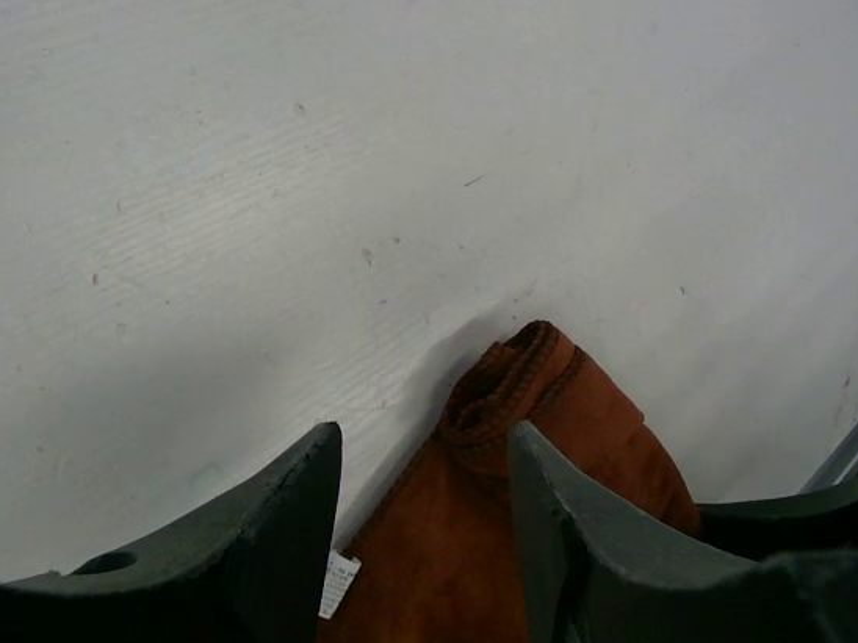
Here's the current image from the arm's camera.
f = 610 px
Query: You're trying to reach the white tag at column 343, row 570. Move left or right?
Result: Left.
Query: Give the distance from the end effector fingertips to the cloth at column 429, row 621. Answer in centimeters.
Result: 15.2 centimeters.
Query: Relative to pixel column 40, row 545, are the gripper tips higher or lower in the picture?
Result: Higher.
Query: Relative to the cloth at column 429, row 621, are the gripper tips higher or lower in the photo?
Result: Higher.
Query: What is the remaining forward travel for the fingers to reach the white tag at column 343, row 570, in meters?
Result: 0.012 meters.
